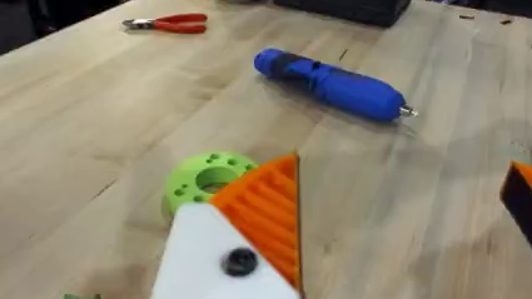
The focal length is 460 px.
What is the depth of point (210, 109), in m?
0.544
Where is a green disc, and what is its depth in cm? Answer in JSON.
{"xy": [212, 169], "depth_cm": 42.3}
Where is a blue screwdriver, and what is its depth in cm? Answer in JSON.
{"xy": [362, 94], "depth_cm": 52.0}
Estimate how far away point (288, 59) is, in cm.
58.2
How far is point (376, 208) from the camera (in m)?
0.421
